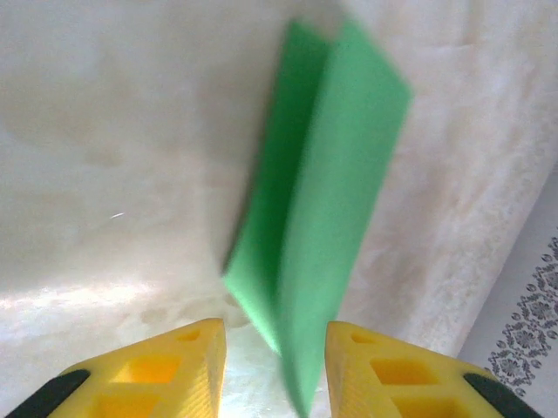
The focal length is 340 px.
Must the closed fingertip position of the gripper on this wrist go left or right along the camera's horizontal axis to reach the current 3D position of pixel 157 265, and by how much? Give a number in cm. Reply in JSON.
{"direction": "left", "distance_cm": 4.0}

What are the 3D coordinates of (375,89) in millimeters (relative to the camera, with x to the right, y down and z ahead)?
(46, -56, 154)

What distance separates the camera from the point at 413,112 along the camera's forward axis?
191mm

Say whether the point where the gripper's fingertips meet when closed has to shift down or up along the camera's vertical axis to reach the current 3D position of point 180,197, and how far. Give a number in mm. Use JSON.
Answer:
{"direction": "up", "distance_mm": 39}

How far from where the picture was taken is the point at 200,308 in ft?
0.449

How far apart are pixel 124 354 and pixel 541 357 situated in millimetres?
749

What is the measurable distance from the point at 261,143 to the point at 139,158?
4.5 cm

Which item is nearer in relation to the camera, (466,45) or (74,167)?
(74,167)

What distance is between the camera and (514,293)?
0.618 metres

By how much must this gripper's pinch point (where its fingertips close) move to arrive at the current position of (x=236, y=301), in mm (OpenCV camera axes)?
(-17, 5, 56)

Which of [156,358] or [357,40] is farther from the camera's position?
[357,40]

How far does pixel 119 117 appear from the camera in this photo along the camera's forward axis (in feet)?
0.297

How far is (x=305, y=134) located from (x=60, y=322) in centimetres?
10.5

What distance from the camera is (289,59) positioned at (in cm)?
12.0

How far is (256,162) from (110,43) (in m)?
0.060

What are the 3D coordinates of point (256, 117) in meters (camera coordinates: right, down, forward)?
(-0.006, -0.033, 0.120)

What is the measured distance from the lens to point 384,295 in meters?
0.264

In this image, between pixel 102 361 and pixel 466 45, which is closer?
pixel 102 361

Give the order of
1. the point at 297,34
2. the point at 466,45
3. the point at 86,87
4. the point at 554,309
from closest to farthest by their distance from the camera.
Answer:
1. the point at 86,87
2. the point at 297,34
3. the point at 466,45
4. the point at 554,309

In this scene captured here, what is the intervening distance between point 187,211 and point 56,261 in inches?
1.60

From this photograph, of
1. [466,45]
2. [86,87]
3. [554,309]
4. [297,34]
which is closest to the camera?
[86,87]

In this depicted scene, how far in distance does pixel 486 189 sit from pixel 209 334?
355 mm

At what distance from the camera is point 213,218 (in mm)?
124

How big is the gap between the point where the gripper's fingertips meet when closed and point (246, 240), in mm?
51

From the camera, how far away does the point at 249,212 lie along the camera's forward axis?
0.135 meters

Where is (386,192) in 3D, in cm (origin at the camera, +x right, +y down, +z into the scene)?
(6.8, -1.1, 20.5)

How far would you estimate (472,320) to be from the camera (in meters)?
0.574
